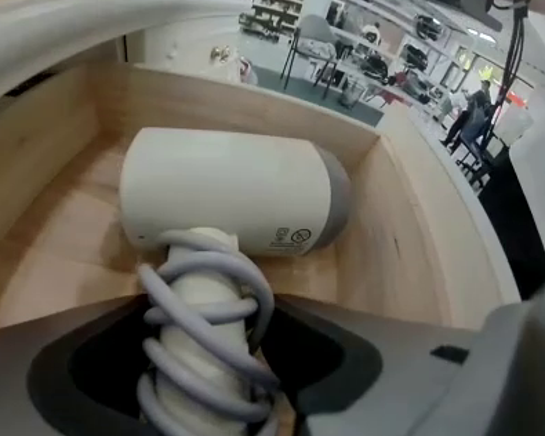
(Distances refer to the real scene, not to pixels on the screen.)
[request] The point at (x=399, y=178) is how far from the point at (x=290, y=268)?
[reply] ~9.4 centimetres.
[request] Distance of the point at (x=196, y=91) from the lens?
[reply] ~13.2 centimetres.
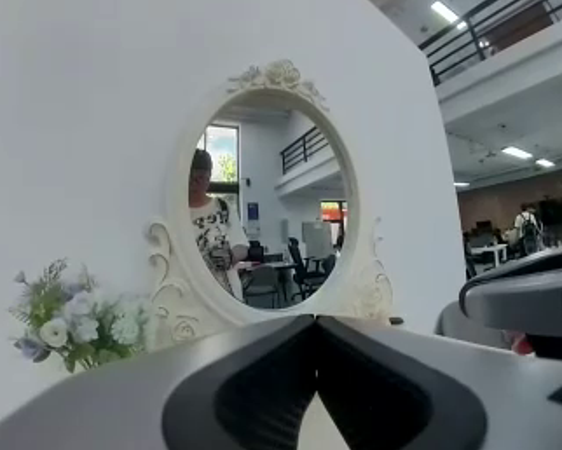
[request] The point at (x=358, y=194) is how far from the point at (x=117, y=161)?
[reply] ~59.3 centimetres.
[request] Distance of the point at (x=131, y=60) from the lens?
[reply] ~49.9 centimetres.
